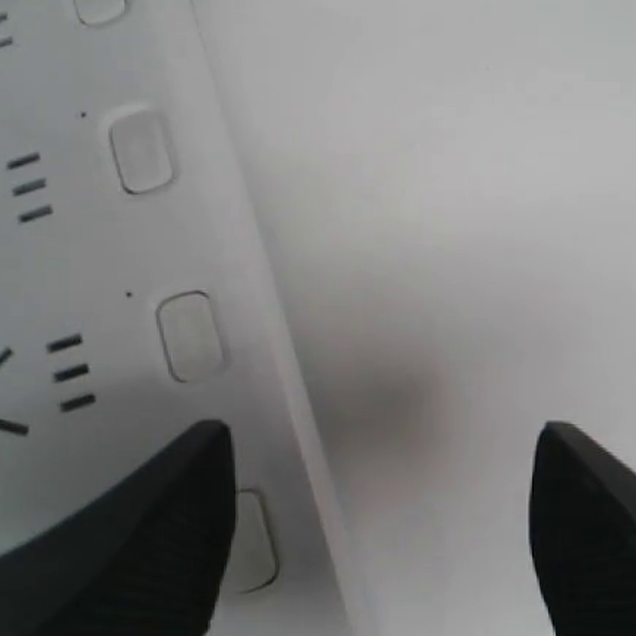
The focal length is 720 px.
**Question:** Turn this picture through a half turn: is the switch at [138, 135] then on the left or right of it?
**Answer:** right

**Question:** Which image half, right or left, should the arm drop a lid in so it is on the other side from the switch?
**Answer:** right

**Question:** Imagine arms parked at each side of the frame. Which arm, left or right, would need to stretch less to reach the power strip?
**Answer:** left

